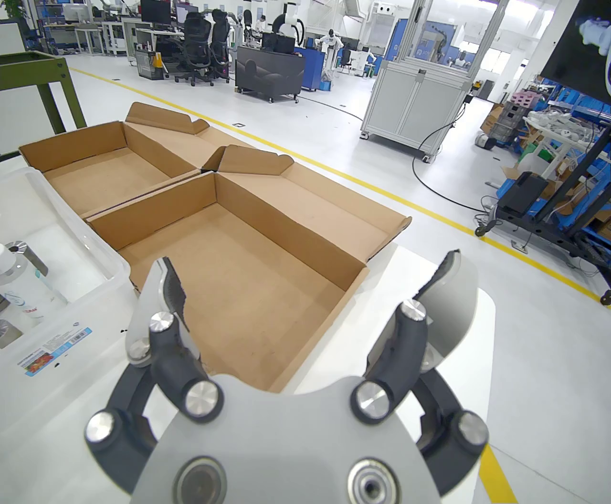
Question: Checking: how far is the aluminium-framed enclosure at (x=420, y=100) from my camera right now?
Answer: 2.37 meters

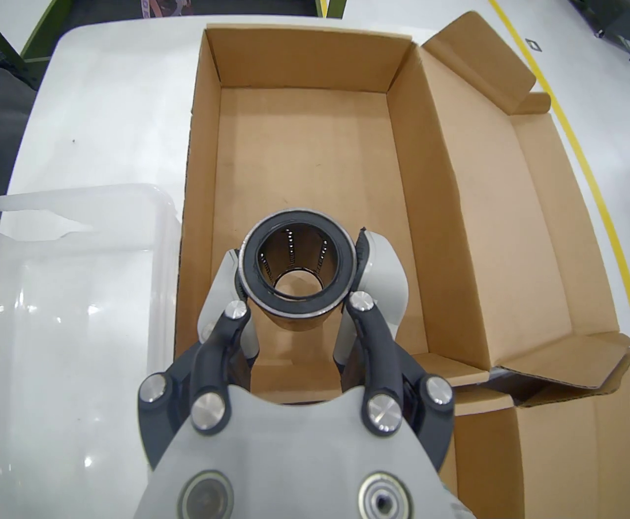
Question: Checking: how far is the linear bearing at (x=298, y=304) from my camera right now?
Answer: 0.10 meters

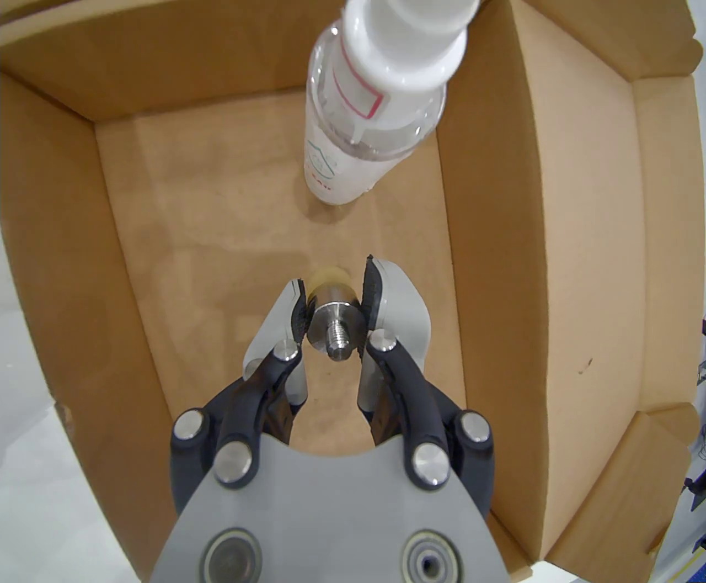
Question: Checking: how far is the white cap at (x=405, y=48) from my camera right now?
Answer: 0.05 meters

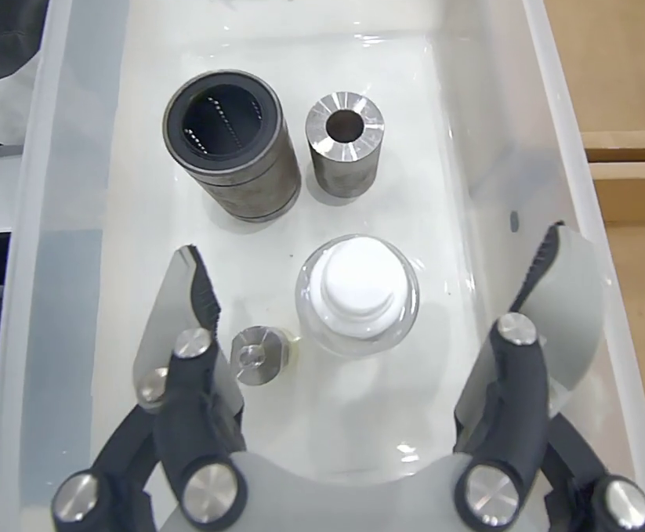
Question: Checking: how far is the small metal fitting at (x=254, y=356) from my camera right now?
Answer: 0.16 meters

